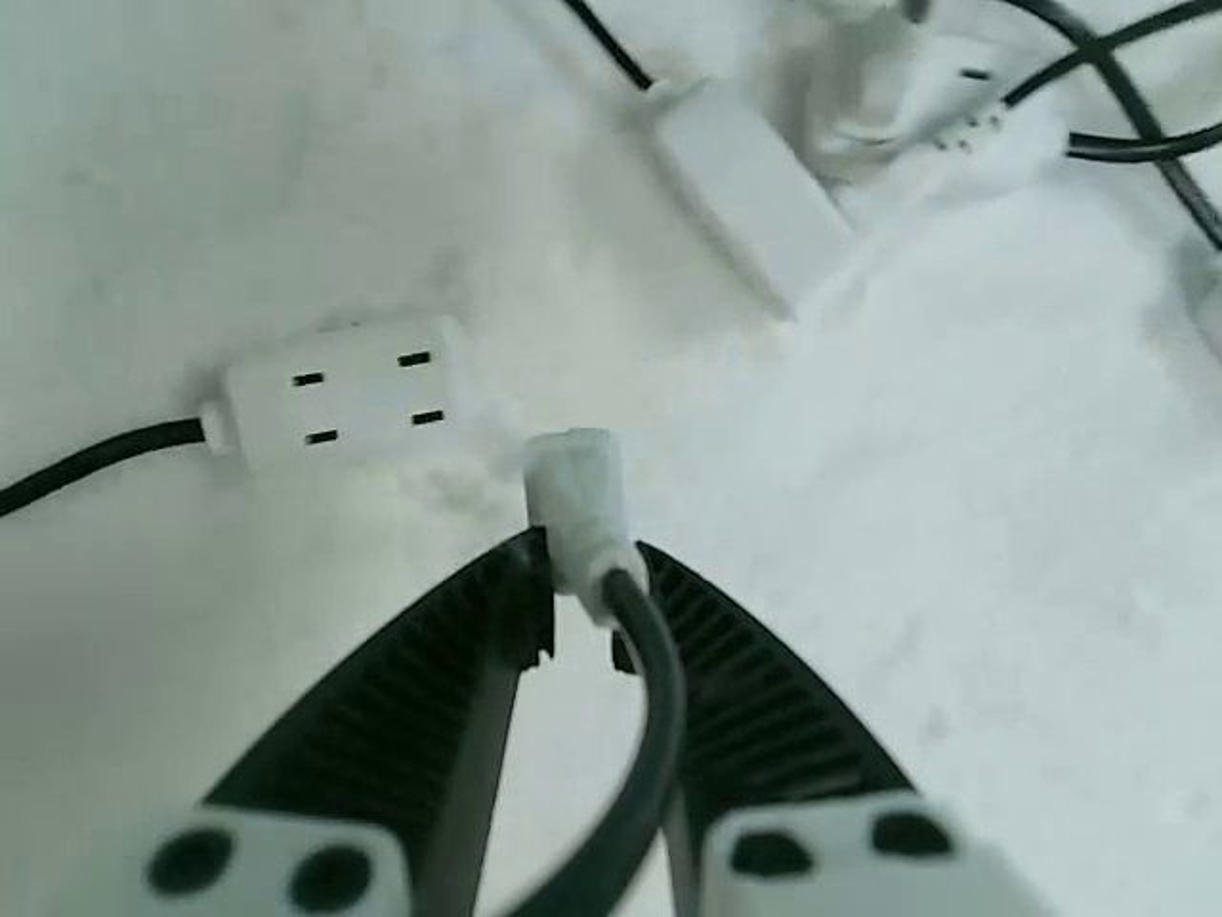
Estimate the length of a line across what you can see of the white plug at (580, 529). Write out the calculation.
Real size ≈ 1.3 cm
Edges: (546, 537), (626, 520)
Apparent size = √((626 − 546)² + (537 − 520)²) = 82 px
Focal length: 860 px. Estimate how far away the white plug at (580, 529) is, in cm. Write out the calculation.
Distance = focal length × real size ÷ apparent size = 860 × 1.3 ÷ 82 = 13.6 cm
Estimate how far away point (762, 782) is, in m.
0.086
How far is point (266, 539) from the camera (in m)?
0.195
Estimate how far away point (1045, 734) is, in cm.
20.8
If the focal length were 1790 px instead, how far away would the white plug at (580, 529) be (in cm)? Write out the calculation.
Distance = focal length × real size ÷ apparent size = 1790 × 1.3 ÷ 82 = 28.4 cm
